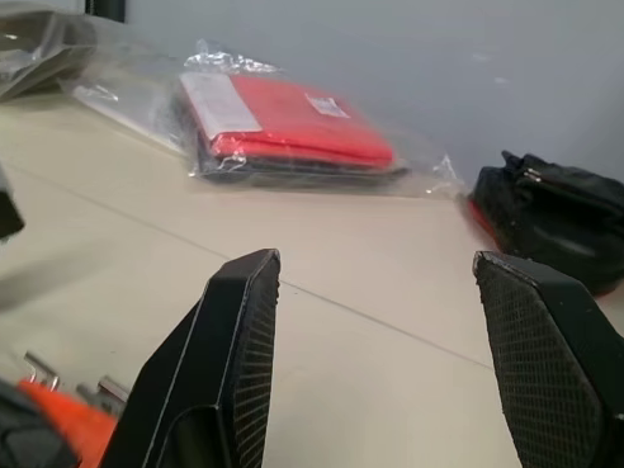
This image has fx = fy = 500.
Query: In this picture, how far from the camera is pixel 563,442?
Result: Roughly 6.4 centimetres.
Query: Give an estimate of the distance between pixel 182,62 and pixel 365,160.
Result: Roughly 27.6 centimetres.
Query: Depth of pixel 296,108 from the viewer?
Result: Roughly 58.3 centimetres.
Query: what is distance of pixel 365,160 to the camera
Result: Roughly 57.3 centimetres.
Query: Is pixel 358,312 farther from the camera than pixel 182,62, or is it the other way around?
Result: Pixel 182,62.
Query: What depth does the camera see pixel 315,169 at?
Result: Roughly 54.6 centimetres.
